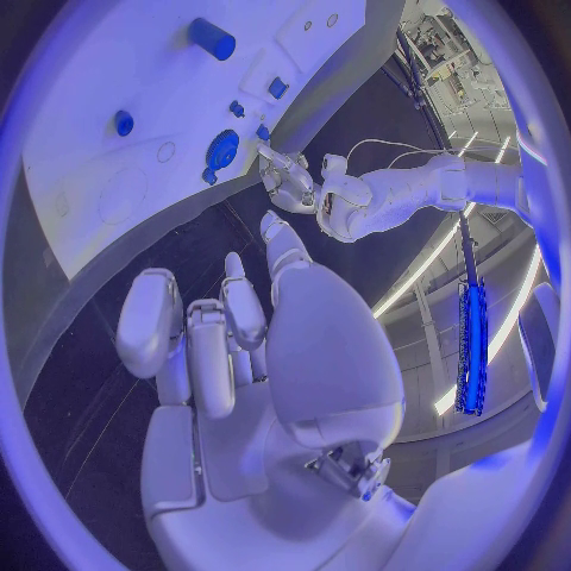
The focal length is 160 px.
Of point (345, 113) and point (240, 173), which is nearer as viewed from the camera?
point (240, 173)

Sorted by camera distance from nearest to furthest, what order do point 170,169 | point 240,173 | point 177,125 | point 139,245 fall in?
1. point 177,125
2. point 170,169
3. point 139,245
4. point 240,173

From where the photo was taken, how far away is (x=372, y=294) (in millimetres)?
1193

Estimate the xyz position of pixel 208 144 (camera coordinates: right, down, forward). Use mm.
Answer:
(-103, -164, 185)

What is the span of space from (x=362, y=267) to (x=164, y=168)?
47.34 inches

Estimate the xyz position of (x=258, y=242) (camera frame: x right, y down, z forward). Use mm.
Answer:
(-141, -230, 1048)

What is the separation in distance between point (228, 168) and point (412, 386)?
3.235 metres

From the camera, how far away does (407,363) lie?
2.046 m

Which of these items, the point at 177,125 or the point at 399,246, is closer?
the point at 177,125

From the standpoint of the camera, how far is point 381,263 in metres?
1.065

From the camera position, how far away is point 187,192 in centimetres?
23.0

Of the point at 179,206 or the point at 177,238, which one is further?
the point at 177,238

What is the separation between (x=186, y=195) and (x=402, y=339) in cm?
298.3

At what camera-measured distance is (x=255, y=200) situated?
926 millimetres

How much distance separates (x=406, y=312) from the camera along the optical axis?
7.157ft

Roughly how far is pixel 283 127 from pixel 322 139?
392 millimetres

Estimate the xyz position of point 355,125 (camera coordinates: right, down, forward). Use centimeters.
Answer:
(33.2, -56.7, 53.1)

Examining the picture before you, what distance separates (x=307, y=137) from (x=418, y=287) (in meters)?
2.578

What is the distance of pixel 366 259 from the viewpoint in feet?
3.485

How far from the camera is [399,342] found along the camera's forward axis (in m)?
2.141

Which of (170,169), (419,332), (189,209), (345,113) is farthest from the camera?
(419,332)

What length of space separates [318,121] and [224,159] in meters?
0.445

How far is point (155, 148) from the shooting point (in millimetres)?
114
